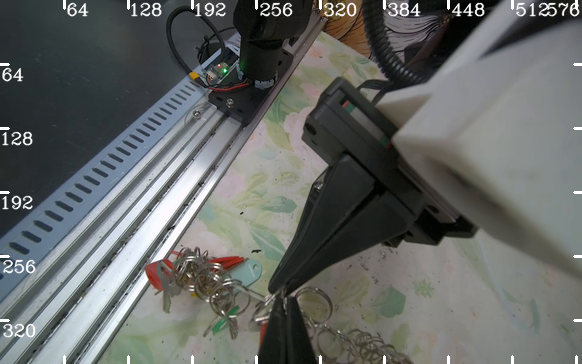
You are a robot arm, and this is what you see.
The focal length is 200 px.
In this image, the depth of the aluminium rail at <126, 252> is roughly 20.8 cm.
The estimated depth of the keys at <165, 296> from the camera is 19.3 cm.
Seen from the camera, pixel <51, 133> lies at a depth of 23.2 cm.
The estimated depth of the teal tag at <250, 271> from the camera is 23.0 cm.
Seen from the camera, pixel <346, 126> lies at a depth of 9.8 cm.
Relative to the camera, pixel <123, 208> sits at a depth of 22.3 cm.
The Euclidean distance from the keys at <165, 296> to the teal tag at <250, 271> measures 8.3 cm.
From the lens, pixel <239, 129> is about 31.4 cm away.
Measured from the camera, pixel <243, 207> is 25.9 cm away.
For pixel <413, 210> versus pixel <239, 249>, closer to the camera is pixel <413, 210>.
